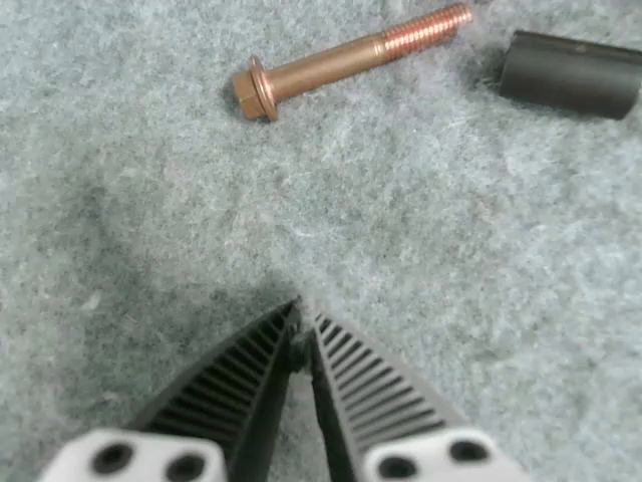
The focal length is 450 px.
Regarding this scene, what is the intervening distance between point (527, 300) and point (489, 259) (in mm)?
14

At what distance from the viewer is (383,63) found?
0.435ft

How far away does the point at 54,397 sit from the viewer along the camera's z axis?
5.81 inches

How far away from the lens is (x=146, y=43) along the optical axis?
15.1cm

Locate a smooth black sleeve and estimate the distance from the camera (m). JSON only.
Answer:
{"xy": [569, 73], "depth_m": 0.111}

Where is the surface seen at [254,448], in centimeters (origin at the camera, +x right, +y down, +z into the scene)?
(-1.3, 4.0, 8.7)

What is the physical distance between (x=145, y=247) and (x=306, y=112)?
0.066 meters

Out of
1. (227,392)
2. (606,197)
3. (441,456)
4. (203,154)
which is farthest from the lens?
(203,154)

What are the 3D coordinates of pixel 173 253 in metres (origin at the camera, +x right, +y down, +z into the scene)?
(-0.047, 0.004, 0.143)

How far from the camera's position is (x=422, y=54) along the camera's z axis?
0.130 metres

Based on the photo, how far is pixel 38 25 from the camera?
0.161m

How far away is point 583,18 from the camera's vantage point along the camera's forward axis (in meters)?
0.122

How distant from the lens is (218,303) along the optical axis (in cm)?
13.8

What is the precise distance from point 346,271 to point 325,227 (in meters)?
0.014

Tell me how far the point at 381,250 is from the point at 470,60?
2.30 inches

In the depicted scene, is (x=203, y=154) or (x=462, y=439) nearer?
(x=462, y=439)

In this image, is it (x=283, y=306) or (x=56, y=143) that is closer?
(x=283, y=306)

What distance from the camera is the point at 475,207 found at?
0.124m
